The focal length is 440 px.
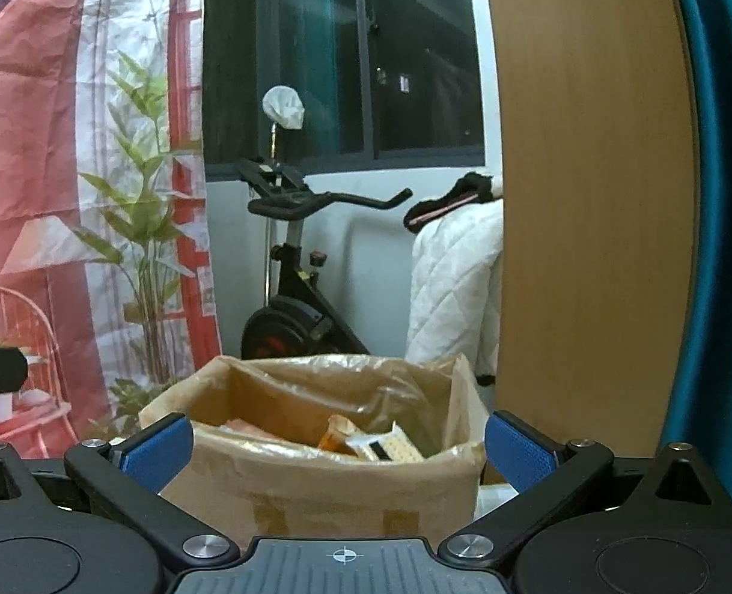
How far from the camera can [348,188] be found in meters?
1.66

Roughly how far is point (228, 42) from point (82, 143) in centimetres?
118.4

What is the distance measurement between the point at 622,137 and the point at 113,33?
124.0cm

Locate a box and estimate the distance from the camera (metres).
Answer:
(324, 497), 0.336 metres

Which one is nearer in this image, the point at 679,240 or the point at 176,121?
the point at 679,240

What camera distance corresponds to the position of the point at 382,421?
1.693 feet

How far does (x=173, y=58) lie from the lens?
111.7cm

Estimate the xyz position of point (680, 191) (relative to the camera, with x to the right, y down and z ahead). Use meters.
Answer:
(0.461, -0.156, 0.528)

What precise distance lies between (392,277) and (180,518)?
5.079ft

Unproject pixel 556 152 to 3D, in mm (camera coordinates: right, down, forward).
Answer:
(296, -223, 625)

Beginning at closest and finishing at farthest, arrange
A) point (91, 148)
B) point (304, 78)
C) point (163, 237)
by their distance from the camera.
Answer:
point (91, 148) < point (163, 237) < point (304, 78)

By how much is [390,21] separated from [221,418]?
171.9 cm

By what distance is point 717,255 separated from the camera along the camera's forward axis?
49.5 centimetres

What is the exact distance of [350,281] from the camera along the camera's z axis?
5.598 feet

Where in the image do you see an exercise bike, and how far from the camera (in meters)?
(299, 304), 1.530 meters

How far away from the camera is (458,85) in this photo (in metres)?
1.54

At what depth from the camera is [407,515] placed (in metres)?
0.33

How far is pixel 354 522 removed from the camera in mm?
338

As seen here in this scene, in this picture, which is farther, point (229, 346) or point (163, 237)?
point (229, 346)
